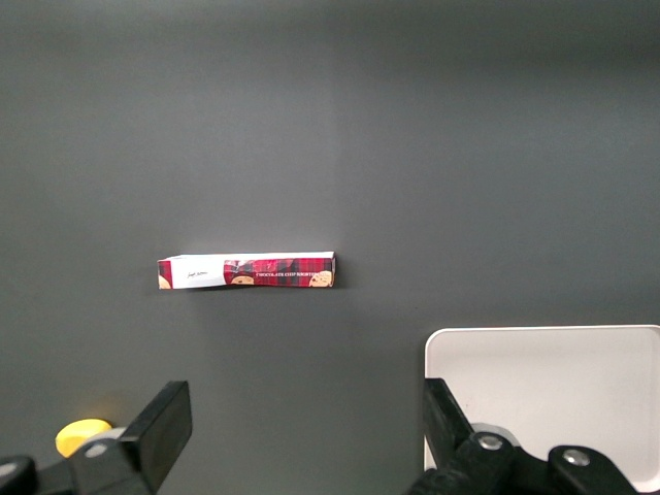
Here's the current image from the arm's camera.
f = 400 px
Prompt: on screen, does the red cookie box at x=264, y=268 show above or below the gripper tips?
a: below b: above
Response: b

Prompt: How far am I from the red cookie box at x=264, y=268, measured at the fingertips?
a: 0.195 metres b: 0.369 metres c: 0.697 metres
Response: b

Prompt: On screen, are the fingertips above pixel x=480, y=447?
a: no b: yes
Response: b

